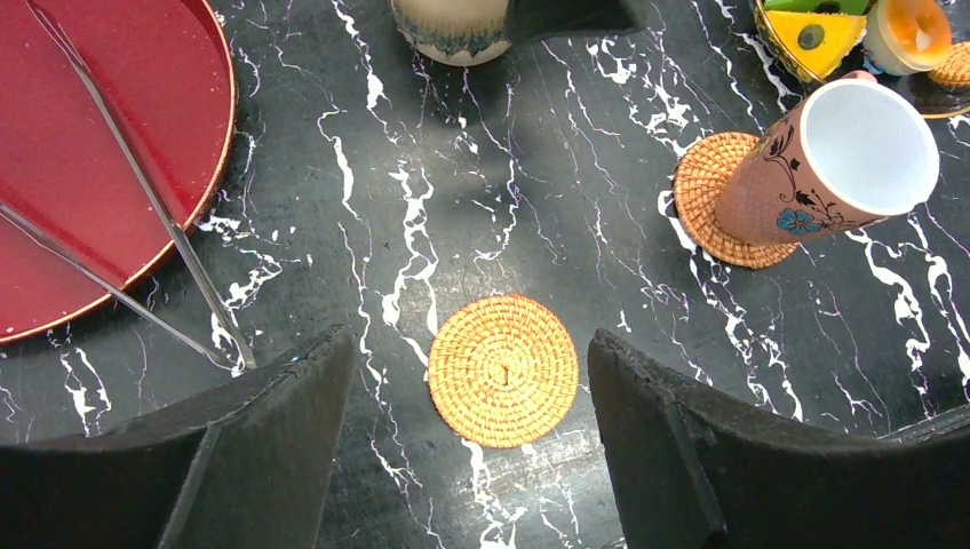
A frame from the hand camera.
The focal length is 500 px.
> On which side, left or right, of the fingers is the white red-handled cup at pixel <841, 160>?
right
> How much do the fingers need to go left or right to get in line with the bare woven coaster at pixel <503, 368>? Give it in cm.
right 2.0
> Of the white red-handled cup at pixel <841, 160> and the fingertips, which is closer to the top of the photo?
the white red-handled cup at pixel <841, 160>
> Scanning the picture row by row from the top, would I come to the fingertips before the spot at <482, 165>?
no
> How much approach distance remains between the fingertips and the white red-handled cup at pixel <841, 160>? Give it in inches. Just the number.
5.8
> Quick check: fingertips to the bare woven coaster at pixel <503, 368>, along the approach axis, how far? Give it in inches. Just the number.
3.2
